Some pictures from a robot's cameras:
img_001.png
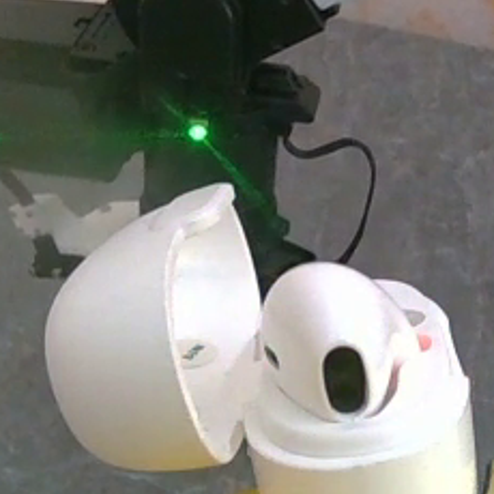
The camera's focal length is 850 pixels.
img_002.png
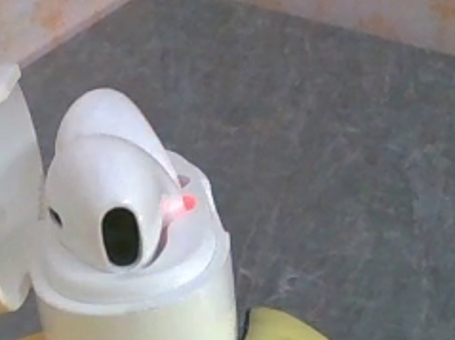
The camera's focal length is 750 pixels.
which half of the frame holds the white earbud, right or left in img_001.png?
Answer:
Right.
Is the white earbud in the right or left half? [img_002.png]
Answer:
Left.
